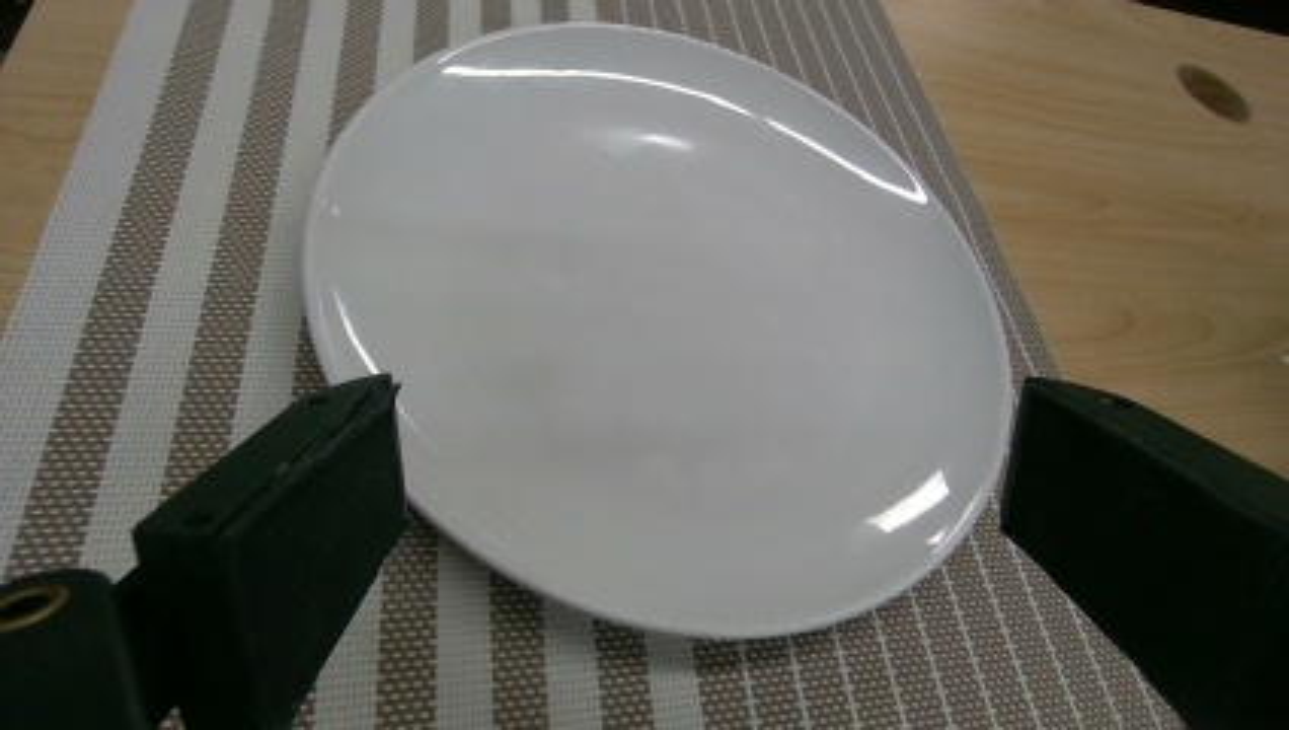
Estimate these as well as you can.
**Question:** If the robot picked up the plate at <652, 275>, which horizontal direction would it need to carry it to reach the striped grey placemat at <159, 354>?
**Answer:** left

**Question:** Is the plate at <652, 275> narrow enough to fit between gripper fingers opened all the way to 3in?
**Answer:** no

